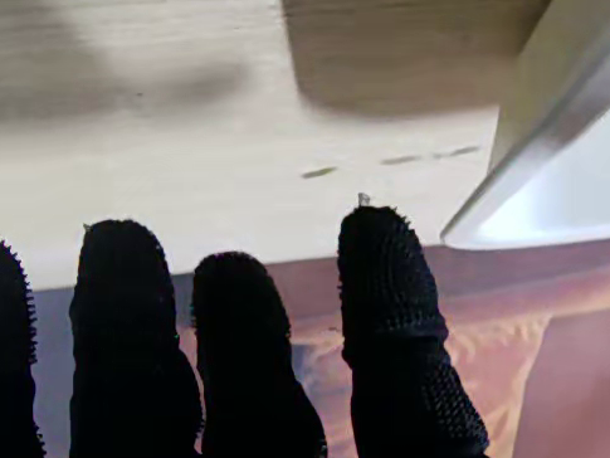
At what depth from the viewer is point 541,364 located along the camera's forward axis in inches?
25.75

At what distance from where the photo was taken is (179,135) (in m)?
0.206

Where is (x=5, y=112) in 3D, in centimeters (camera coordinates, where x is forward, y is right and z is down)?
(17.6, -7.5, -2.9)

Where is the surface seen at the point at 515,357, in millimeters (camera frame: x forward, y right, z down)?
(655, 203, 124)

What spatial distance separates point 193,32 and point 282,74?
0.031 m

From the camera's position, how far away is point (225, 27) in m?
0.143

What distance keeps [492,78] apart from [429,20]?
1.69 inches

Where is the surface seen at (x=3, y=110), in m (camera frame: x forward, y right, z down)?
(0.174, -0.075, -0.030)

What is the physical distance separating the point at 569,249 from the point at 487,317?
10.5cm

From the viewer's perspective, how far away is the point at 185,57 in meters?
0.155

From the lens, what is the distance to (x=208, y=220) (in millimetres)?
326

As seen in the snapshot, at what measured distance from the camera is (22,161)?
0.705ft

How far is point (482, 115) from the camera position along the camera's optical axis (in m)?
0.217

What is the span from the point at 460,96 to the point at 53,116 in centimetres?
11.1

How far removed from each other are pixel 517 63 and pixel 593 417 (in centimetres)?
57.1

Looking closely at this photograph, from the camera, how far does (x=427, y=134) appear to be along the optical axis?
0.228 metres

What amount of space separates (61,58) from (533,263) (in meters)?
0.588

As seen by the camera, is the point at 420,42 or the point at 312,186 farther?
the point at 312,186

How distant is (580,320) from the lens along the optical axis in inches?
25.91
